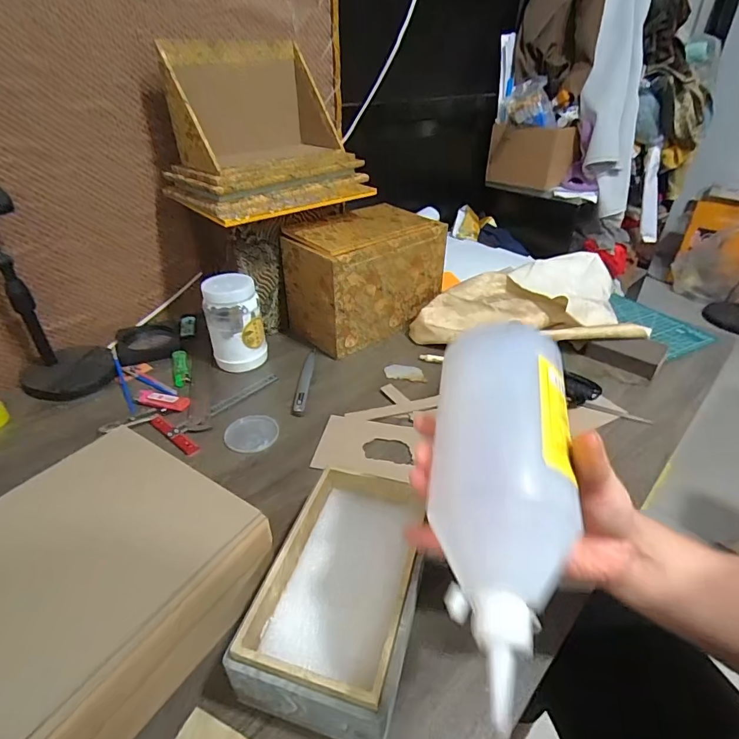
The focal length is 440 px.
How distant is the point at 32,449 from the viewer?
0.530m

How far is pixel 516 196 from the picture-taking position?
1.300 metres

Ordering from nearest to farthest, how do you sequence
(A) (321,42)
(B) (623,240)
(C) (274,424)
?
1. (C) (274,424)
2. (A) (321,42)
3. (B) (623,240)

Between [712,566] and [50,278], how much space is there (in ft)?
2.630

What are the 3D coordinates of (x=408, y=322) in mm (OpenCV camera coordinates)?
(66, -80, 760)

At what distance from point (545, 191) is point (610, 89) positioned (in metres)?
0.289

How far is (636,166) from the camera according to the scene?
4.491 feet

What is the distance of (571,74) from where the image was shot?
112.9 cm

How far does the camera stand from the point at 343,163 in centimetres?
68.0

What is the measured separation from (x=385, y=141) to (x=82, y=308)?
722 millimetres

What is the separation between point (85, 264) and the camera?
653mm

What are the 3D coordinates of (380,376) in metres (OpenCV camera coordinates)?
(0.017, 0.011, 0.651)

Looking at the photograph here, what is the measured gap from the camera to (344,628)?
32.3 cm

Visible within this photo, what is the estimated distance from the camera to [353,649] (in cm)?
31.4

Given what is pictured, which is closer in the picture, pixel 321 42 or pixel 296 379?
pixel 296 379

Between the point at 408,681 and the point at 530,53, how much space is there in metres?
1.378

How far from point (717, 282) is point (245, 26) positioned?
8.371ft

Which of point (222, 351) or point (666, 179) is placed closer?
point (222, 351)

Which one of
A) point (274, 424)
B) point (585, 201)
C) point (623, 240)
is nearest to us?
point (274, 424)

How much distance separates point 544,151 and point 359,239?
84.2 centimetres

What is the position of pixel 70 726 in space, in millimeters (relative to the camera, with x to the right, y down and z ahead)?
(-168, 201, 249)

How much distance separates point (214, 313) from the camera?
23.91 inches
